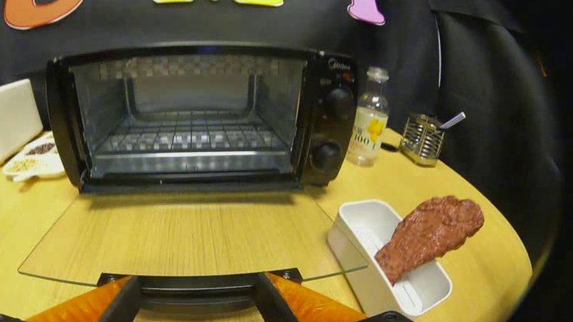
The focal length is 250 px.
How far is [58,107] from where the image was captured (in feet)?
0.538

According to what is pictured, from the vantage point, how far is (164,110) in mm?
411

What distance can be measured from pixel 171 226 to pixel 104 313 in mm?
161

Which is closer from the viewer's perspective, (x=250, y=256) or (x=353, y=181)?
(x=250, y=256)

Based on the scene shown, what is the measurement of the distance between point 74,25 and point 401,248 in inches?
29.27

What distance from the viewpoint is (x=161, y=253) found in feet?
0.618

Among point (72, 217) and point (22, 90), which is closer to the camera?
point (72, 217)

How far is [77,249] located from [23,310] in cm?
9.4

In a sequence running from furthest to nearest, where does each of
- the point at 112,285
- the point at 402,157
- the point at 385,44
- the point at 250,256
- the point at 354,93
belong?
the point at 385,44, the point at 402,157, the point at 354,93, the point at 250,256, the point at 112,285

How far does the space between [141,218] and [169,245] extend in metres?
0.054

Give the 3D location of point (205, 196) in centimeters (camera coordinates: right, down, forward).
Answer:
(-9.4, 4.8, 28.0)

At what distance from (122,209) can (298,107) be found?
0.233 m

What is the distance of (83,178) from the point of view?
0.210 m

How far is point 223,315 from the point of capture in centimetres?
15.0

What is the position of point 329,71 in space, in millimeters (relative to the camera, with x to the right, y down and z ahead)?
(51, -104, 245)

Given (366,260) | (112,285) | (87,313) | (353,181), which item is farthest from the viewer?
(353,181)

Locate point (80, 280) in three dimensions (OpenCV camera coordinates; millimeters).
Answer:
(-161, 116, 131)

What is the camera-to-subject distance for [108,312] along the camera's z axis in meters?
0.069

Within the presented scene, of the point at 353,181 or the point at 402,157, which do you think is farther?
the point at 402,157

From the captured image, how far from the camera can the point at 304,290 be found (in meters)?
0.121

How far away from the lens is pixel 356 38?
0.643 m

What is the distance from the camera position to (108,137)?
0.894 ft

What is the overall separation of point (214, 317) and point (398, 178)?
38.3 cm
